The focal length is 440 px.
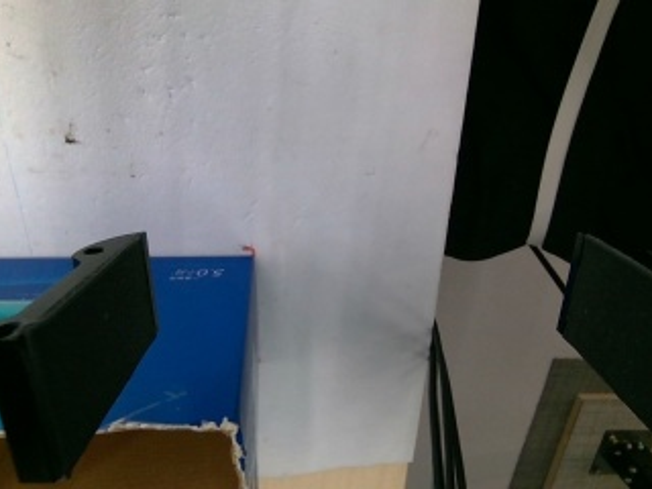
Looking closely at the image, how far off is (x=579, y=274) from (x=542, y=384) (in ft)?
4.39

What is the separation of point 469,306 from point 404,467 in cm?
75.7

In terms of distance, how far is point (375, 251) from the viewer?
33.1cm

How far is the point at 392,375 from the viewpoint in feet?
1.23

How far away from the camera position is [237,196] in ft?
1.00

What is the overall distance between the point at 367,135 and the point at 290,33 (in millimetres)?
80

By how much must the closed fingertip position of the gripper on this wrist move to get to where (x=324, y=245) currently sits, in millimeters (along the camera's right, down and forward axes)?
(-8, -7, 211)

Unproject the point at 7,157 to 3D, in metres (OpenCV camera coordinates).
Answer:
(-0.205, -0.056, 0.278)

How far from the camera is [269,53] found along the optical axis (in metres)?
0.27

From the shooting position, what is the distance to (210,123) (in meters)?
0.28

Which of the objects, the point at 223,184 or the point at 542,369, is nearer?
the point at 223,184

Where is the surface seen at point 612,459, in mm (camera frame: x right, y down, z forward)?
(839, 630, 1300)

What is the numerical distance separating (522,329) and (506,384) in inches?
7.03

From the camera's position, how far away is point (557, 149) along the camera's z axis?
35.5cm

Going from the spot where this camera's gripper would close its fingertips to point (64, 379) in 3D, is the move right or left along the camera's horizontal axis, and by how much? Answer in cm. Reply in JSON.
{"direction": "left", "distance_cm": 4.8}

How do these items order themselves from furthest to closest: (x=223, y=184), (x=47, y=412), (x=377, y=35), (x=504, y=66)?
1. (x=504, y=66)
2. (x=223, y=184)
3. (x=377, y=35)
4. (x=47, y=412)

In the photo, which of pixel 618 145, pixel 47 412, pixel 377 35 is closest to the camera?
pixel 47 412

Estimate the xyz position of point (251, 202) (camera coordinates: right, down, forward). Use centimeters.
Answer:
(-5.2, -2.9, 30.7)

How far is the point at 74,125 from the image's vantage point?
276mm

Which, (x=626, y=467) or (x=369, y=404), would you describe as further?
(x=626, y=467)

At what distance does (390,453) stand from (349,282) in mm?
186

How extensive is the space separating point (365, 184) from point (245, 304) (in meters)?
0.12

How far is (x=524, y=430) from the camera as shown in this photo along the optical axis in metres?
1.31

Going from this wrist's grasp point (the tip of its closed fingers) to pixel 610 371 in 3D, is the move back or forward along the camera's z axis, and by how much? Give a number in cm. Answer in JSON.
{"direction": "back", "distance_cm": 2.5}

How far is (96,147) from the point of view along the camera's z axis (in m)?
0.28

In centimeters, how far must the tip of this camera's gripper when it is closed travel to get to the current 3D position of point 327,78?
20.3
